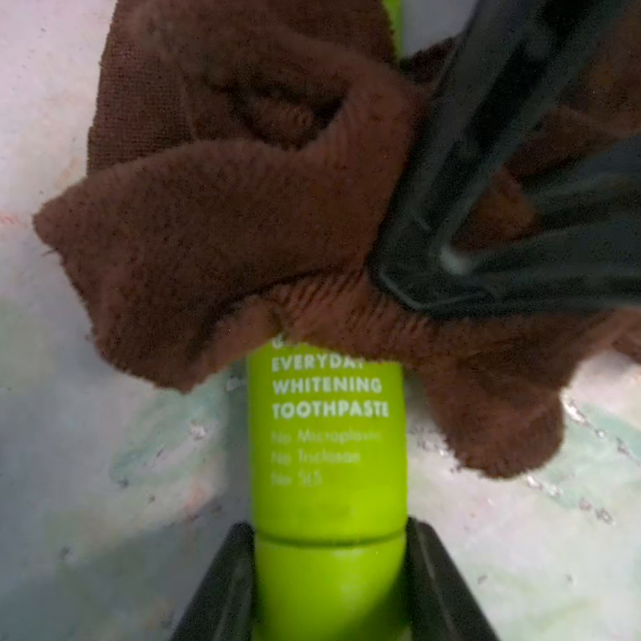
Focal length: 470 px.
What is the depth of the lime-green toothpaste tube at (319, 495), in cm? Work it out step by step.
True span ≈ 2.8 cm
Edges: (251, 497), (405, 494)
Apparent span = √((405 - 251)² + (497 - 494)²) = 154 px
Depth = focal length · true span / apparent span = 470 · 2.8 / 154 = 8.5 cm
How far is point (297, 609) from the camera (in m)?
0.078
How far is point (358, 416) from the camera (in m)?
0.084
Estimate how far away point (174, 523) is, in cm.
9.8
